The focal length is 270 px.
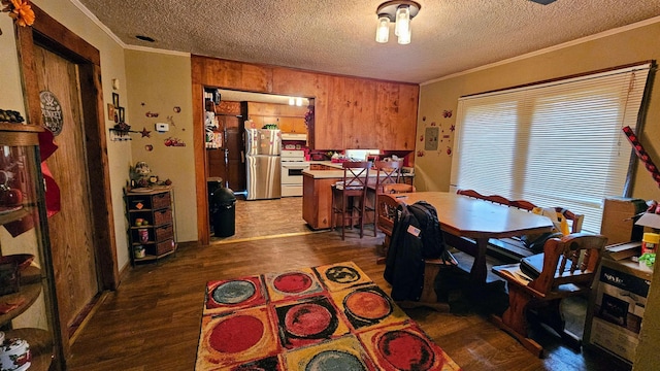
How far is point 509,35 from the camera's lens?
2404 millimetres

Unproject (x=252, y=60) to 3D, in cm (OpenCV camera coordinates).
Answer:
(-97, -156, 334)

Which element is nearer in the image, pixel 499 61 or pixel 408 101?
pixel 499 61

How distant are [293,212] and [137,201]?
2715 millimetres

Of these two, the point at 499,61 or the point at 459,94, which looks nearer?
the point at 499,61

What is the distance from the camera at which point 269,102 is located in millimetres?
6711

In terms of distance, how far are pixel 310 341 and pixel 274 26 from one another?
98.6 inches

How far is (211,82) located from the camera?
10.7ft

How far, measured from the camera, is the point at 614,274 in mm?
1637

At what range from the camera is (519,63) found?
296 centimetres

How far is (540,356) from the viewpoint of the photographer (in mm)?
1688

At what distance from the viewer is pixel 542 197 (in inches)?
111

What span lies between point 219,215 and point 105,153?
1577mm

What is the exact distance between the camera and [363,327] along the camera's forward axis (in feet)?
6.29

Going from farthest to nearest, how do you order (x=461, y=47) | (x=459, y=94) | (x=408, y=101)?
(x=408, y=101), (x=459, y=94), (x=461, y=47)

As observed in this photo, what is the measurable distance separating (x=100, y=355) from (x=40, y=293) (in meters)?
0.67

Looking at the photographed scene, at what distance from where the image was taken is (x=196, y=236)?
3.40 metres

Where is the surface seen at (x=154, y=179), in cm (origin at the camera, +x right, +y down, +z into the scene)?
(-193, -6, 295)

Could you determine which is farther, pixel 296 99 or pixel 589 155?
pixel 296 99

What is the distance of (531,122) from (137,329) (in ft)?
13.2

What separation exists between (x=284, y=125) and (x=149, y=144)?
13.9 feet

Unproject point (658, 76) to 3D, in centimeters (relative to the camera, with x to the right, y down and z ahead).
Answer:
(252, -83, 206)

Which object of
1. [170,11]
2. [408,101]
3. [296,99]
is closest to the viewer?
[170,11]
